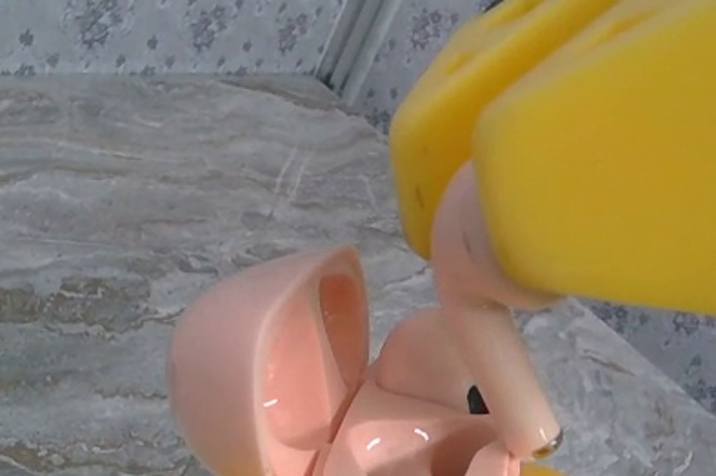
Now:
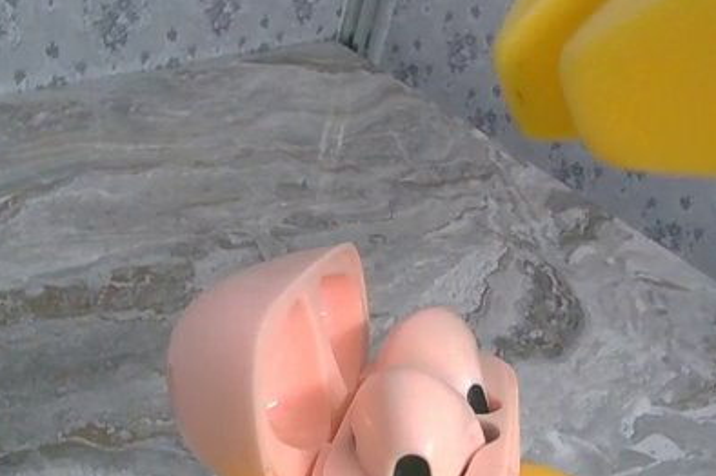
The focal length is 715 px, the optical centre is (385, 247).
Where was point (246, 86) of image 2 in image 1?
[221, 107]
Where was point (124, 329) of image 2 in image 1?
[69, 343]
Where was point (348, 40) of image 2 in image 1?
[325, 78]
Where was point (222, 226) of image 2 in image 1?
[183, 247]
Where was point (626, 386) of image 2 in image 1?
[570, 464]
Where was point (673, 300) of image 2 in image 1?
[618, 383]
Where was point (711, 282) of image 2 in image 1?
[653, 369]
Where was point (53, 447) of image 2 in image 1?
out of view
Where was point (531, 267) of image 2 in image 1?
hidden
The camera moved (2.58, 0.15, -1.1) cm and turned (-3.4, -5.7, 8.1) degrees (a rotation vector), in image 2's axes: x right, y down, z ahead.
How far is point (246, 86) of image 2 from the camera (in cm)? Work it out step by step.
Same point in image 1: (221, 107)
Lens distortion: small
With the camera's turn undone = (221, 107) rotated by (3.4, 5.7, -8.1) degrees = (272, 85)
Parallax in x = 272 − 246 = 26 px
Pixels from centre = 272 − 385 = -113 px
Depth = (focal length × move right − pixels from centre × move ahead) / parallax = (715 × 2.58 − (-113) × (-1.1)) / 26 = (1844.7 − 124.3) / 26 = 1720.4 / 26 = 66.2 cm
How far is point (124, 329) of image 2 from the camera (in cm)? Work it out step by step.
Same point in image 1: (69, 343)
Lens distortion: small
With the camera's turn undone = (69, 343) rotated by (3.4, 5.7, -8.1) degrees = (165, 334)
Parallax in x = 165 − 124 = 41 px
Pixels from centre = 165 − 385 = -220 px
Depth = (focal length × move right − pixels from centre × move ahead) / parallax = (715 × 2.58 − (-220) × (-1.1)) / 41 = (1844.7 − 242) / 41 = 1602.7 / 41 = 39.1 cm
